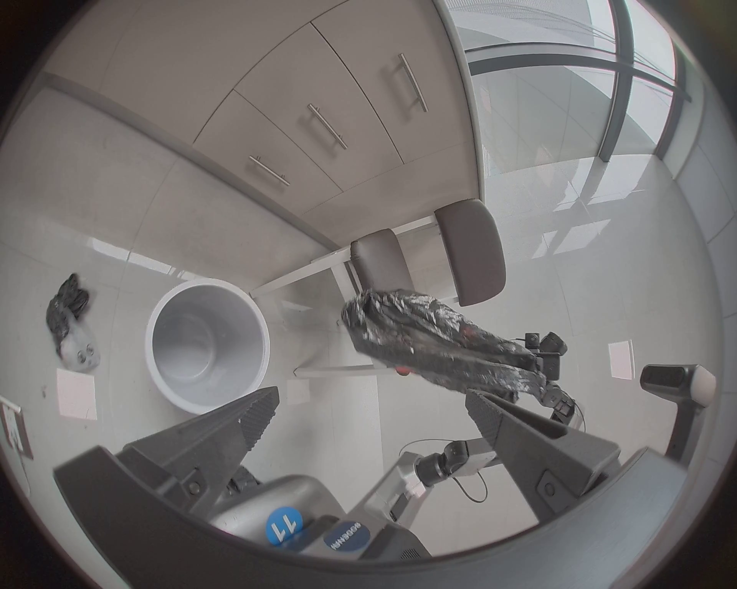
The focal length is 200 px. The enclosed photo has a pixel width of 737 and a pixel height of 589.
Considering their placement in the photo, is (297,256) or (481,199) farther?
(297,256)

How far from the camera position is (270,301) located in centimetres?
68.2

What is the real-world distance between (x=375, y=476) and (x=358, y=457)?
0.907 feet

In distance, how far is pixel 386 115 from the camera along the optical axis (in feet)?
1.255

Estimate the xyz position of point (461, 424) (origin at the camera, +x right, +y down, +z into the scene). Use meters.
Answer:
(0.543, 0.755, 0.958)

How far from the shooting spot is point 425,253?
1080 mm

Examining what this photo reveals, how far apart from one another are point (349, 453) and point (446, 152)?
4.348 ft

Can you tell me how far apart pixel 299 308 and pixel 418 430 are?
39.89 inches

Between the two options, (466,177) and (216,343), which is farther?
(466,177)

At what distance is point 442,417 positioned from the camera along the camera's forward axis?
1.018 metres

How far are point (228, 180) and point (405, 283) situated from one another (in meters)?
0.725

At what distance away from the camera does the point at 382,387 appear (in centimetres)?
122.7

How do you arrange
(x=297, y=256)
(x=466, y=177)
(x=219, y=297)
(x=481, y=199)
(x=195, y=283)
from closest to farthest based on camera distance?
(x=195, y=283), (x=219, y=297), (x=466, y=177), (x=481, y=199), (x=297, y=256)

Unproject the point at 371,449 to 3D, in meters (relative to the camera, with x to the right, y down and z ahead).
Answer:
(0.018, 0.936, 1.003)

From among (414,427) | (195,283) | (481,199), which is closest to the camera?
(195,283)

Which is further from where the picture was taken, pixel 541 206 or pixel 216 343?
pixel 541 206

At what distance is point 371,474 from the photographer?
3.093 ft

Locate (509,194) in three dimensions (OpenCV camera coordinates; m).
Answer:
(0.949, -0.669, 1.072)

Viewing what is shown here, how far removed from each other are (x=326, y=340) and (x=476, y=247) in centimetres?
74.7

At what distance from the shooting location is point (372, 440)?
3.399ft

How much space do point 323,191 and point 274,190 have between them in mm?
171

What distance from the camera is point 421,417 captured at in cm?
107.3

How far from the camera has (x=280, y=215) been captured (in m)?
0.783
